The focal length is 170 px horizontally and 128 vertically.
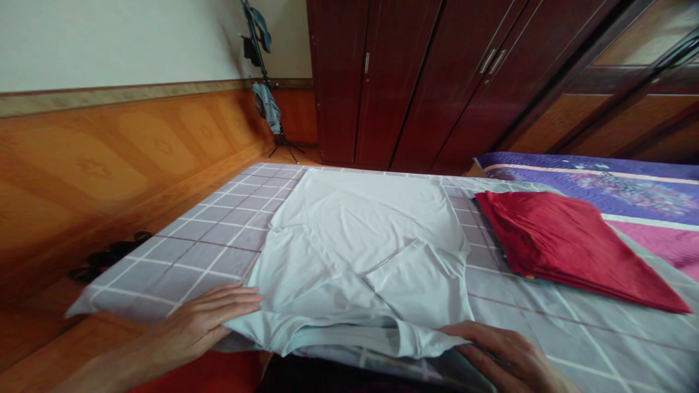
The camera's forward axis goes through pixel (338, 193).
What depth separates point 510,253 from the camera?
30.7 centimetres

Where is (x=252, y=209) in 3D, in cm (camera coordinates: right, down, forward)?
(-22.3, 5.4, 44.2)

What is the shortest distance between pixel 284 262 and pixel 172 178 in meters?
1.636

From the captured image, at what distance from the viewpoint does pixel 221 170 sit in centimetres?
173.4

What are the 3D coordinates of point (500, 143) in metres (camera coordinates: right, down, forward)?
(1.232, -0.508, 1.295)

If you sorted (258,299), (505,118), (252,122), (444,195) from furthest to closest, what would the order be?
(252,122) → (505,118) → (444,195) → (258,299)

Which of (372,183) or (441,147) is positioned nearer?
(372,183)

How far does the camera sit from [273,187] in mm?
524

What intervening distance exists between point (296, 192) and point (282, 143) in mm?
1667

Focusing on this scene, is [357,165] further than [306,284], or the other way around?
[357,165]

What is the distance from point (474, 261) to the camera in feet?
1.026

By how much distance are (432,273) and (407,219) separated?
0.149 m

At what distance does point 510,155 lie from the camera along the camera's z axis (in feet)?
3.255

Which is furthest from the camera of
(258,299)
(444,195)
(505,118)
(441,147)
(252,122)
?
(252,122)

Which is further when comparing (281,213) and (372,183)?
(372,183)

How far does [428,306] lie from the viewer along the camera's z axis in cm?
25.6

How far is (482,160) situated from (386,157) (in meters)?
0.807

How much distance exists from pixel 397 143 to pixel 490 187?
3.889ft

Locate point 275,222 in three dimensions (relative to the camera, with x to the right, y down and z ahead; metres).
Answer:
(-0.148, 0.088, 0.400)

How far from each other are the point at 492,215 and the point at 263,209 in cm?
54.3

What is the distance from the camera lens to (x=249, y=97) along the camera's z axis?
5.436 feet

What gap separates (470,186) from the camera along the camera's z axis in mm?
509

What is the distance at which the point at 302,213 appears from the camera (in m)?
0.424
